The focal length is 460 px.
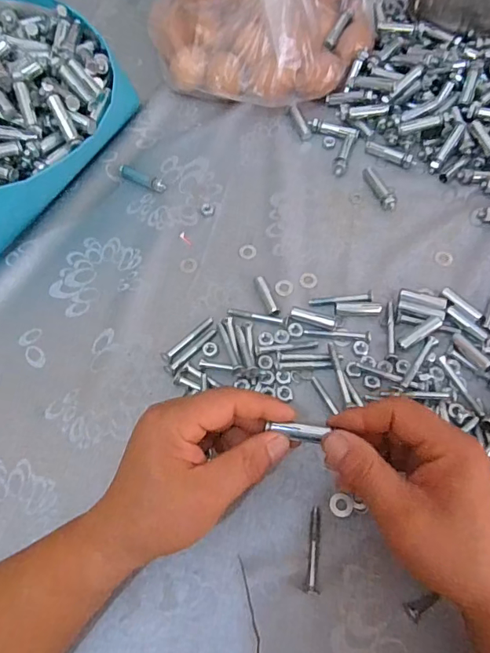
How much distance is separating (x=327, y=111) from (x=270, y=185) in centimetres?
11.2

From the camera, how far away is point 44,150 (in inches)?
15.89

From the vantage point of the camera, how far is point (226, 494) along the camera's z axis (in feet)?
0.892

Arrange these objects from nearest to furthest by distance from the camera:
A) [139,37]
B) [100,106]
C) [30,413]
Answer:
[30,413]
[100,106]
[139,37]

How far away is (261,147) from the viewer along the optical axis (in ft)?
1.658

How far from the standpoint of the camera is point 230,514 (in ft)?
1.134

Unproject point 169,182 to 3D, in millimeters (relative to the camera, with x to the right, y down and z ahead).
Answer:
(-79, -150, 485)

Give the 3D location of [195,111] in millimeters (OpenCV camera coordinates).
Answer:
(-56, -247, 532)

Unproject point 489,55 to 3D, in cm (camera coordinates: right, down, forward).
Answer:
(25.2, -27.9, 47.9)

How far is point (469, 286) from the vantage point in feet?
1.367

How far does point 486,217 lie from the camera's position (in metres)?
0.443

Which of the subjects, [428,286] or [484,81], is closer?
[428,286]

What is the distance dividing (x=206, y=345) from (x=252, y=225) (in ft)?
0.446

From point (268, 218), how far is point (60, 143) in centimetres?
20.0

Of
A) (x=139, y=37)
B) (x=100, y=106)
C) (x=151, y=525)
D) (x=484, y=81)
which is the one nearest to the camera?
(x=151, y=525)

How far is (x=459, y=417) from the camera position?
36.1 centimetres

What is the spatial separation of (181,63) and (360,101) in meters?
0.201

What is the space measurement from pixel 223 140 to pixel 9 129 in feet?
0.706

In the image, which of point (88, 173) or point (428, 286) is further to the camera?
point (88, 173)

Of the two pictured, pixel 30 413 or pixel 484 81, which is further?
pixel 484 81

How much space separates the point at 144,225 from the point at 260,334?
0.169 metres

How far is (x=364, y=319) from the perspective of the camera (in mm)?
407

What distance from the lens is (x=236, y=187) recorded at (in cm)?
48.1
